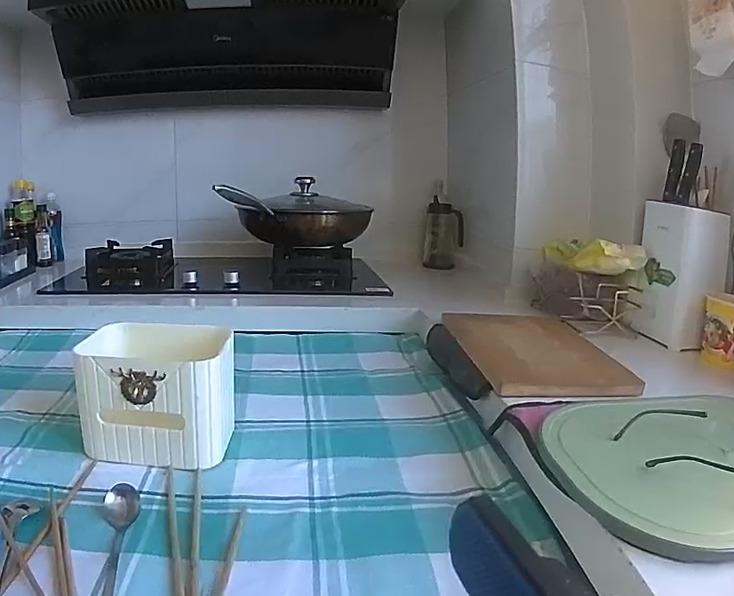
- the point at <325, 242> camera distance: 1.197 m
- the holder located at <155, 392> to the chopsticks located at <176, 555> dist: 0.176 m
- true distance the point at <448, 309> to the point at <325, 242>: 0.330 m
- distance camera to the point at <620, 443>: 0.489 m
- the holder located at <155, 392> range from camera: 0.507 m
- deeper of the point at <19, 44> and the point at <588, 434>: The point at <19, 44>
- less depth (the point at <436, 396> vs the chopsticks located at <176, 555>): The chopsticks located at <176, 555>
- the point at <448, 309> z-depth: 1.025 m
